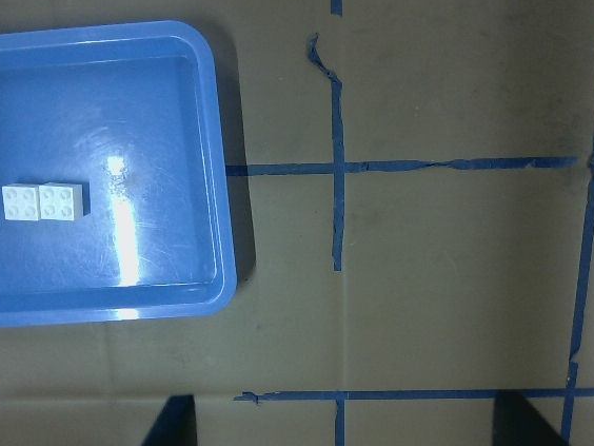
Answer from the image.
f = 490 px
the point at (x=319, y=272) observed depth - 48.0 cm
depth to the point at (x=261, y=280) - 48.5 cm
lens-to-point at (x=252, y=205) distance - 46.9 cm
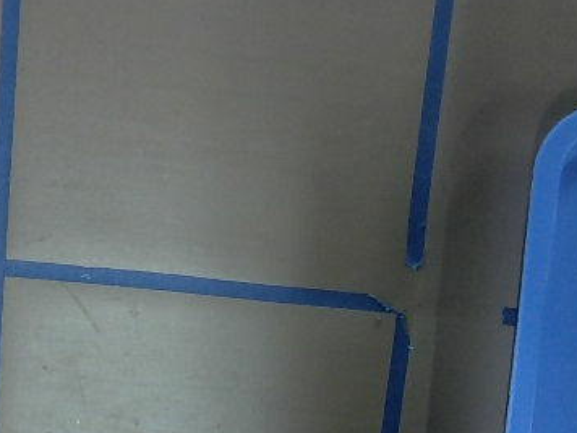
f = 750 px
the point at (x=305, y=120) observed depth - 43.4 cm
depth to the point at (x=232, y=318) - 43.6 cm
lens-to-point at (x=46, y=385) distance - 43.4 cm
